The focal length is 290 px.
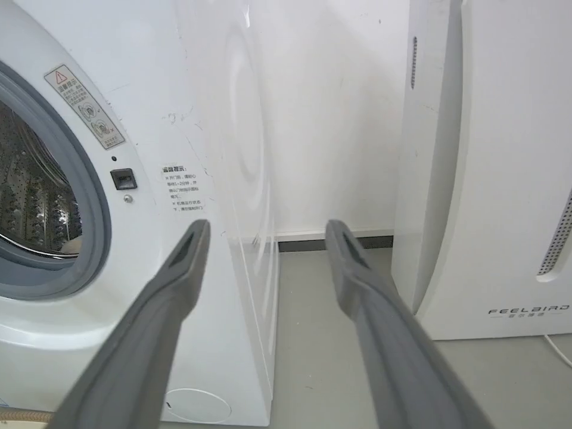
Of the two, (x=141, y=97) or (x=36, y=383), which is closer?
(x=141, y=97)

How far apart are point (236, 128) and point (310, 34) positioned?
42.7 centimetres

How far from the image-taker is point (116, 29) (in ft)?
0.68

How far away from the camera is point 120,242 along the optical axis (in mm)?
330

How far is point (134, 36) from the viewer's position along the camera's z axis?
210 mm

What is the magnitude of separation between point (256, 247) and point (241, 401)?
242mm

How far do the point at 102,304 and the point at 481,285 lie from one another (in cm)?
60.7

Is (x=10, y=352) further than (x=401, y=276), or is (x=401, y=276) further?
(x=401, y=276)

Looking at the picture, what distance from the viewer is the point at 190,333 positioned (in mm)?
374

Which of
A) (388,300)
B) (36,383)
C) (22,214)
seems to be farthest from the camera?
(22,214)

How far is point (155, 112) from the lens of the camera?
9.32 inches

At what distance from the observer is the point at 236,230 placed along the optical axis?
0.35 metres

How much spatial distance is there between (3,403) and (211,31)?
0.78 meters

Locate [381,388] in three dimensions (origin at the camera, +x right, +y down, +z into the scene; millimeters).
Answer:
(22, 41, 70)

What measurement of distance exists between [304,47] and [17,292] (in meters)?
0.72

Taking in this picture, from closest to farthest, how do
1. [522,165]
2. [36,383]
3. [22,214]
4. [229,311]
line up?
[229,311]
[522,165]
[36,383]
[22,214]

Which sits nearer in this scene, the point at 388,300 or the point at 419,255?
the point at 388,300

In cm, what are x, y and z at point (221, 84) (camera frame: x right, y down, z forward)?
(-7.3, -14.8, 32.7)

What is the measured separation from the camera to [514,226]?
46.2 cm

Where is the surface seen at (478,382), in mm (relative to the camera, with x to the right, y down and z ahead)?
(353, 310, 556)

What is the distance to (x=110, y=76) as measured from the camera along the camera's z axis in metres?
0.22

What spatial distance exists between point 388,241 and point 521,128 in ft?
1.81

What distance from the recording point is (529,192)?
0.43m
